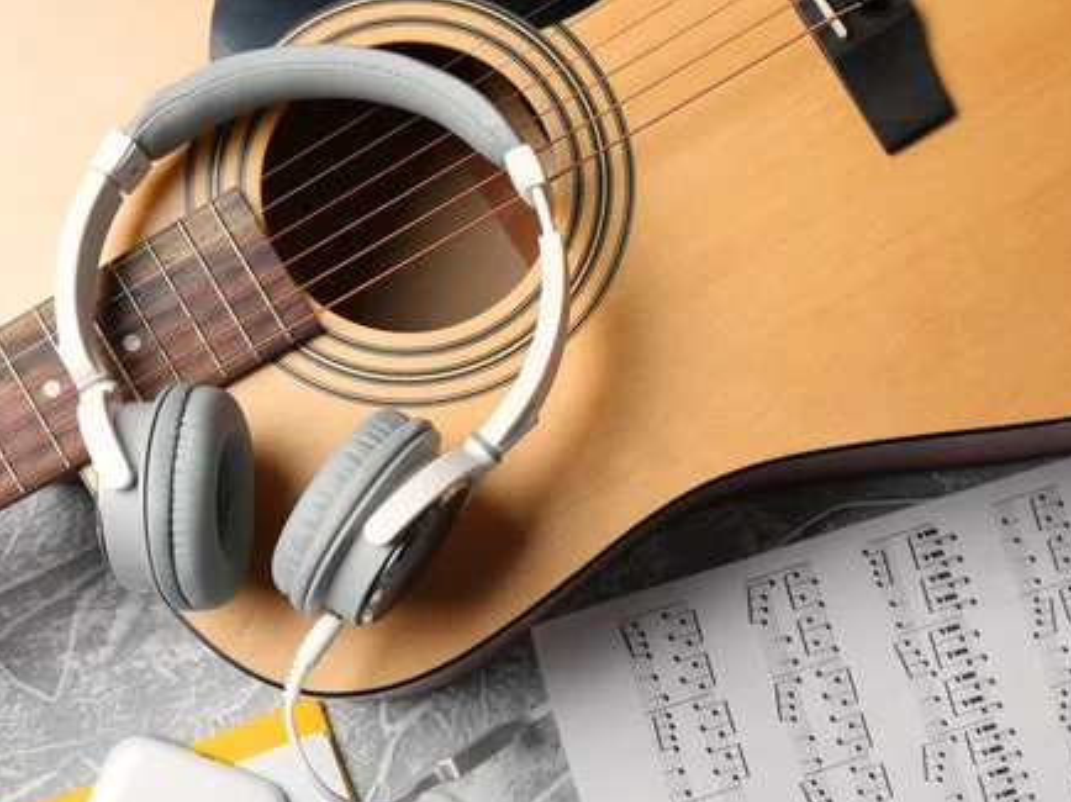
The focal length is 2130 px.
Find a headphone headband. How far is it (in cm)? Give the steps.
Location: (272, 90)
Endpoints: (75, 198), (563, 282)
Span in the image = √((563 - 75)² + (282 - 198)²) = 495 px
True span ≈ 16.6 cm
Distance = focal length · true span / span in the image = 2130 · 16.6 / 495 = 71.4 cm
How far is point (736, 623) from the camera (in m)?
0.851
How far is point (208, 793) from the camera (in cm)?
82.7
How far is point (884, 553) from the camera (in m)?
0.851
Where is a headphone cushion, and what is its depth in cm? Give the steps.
Location: (198, 497)
Endpoints: (198, 386), (198, 608)
Span in the image = 608 - 386 = 222 px
True span ≈ 7.1 cm
Distance = focal length · true span / span in the image = 2130 · 7.1 / 222 = 68.1 cm
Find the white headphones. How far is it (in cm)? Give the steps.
Location: (210, 430)
Endpoints: (277, 53), (336, 800)
Span in the image = √((336 - 277)² + (800 - 53)²) = 749 px
True span ≈ 24.3 cm
Distance = focal length · true span / span in the image = 2130 · 24.3 / 749 = 69.1 cm
